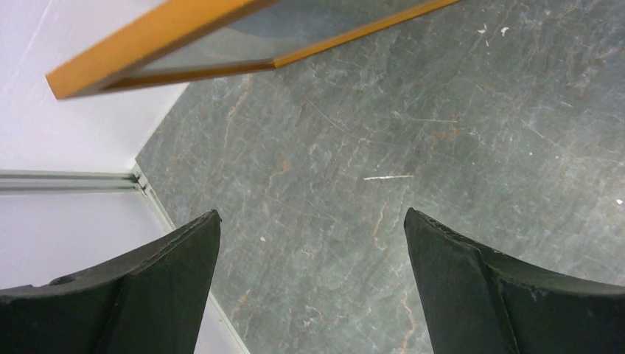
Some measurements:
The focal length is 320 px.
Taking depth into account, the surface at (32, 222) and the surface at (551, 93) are 76.5 cm apart.
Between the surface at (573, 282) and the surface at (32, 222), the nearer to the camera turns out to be the surface at (573, 282).
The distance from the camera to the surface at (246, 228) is 54.9 cm.
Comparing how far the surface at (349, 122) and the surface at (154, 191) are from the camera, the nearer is the surface at (349, 122).
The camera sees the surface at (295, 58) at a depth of 50.3 cm.
